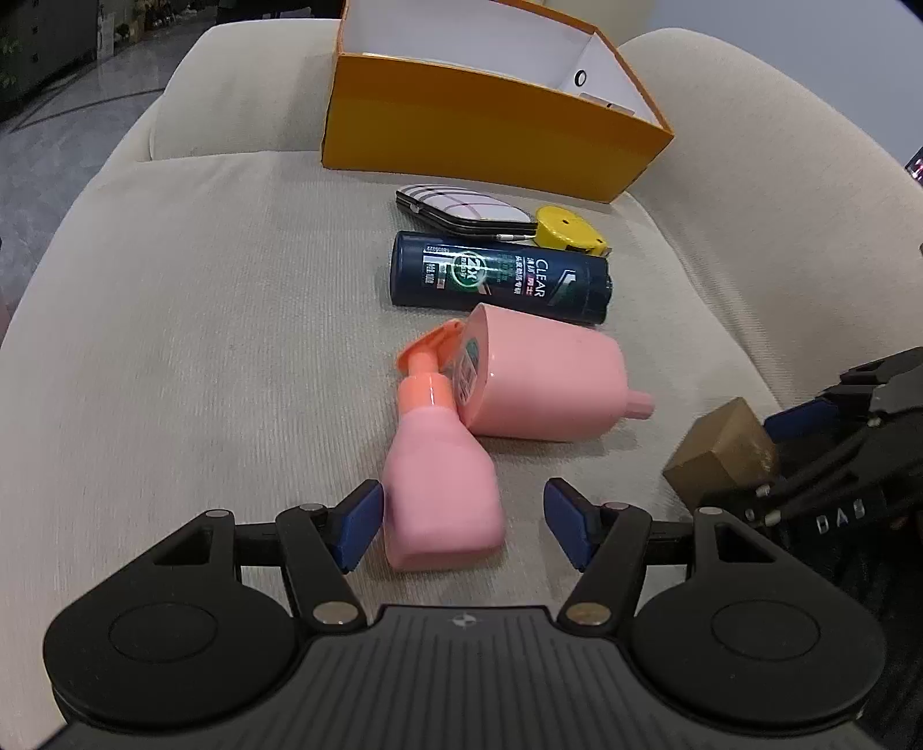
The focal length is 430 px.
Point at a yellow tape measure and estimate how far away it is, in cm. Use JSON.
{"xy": [569, 228], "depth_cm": 30.1}
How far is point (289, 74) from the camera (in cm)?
34.4
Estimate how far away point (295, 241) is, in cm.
25.3
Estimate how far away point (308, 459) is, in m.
0.18
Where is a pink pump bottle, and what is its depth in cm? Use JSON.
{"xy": [441, 491], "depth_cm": 15.0}
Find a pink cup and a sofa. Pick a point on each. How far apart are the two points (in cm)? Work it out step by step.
Pink cup: at (548, 381), depth: about 18.3 cm
Sofa: at (190, 323), depth: about 20.2 cm
Offset in the image plane: about 19.1 cm
Depth offset = 20.2 - 18.3 = 1.9 cm
Straight-line distance = sqrt(offset in the image plane^2 + depth offset^2) = sqrt(19.1^2 + 1.9^2) = 19.2 cm
